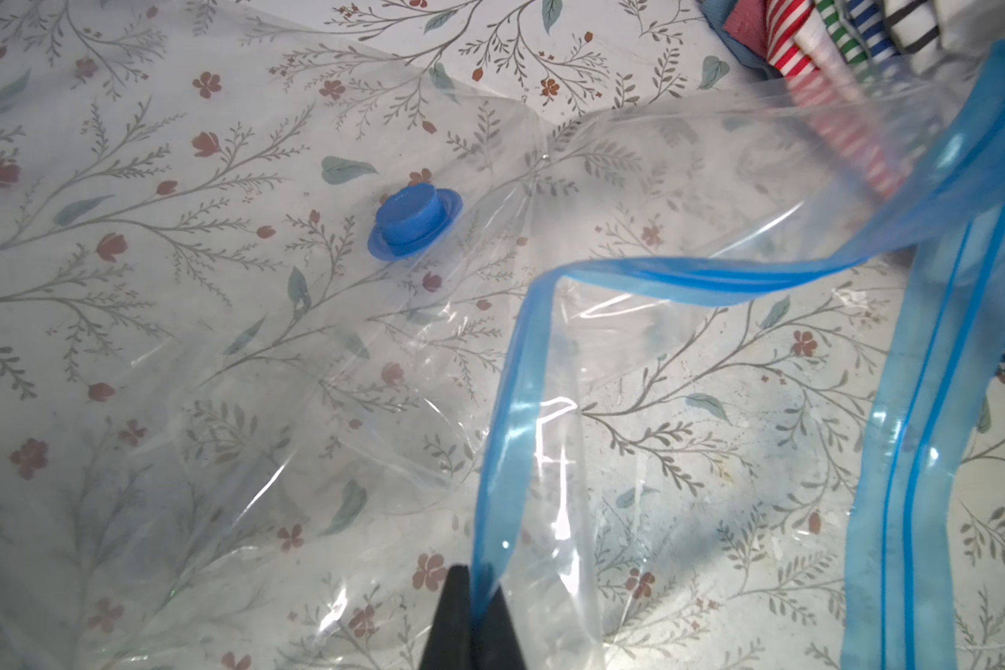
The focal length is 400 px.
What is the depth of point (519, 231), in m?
0.237
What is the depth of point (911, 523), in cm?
21.8
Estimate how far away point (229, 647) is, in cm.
18.1
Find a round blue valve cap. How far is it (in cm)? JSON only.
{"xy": [415, 217], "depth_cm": 22.0}
